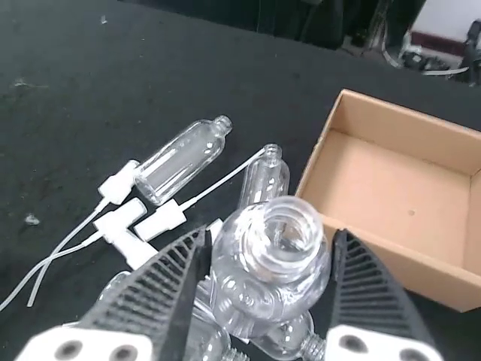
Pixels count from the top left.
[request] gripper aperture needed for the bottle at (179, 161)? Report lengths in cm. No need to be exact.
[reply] 4
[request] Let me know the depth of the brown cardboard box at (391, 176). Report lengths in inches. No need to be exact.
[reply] 13
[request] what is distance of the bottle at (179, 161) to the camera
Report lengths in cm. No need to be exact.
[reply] 31
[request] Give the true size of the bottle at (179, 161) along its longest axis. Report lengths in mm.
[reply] 115
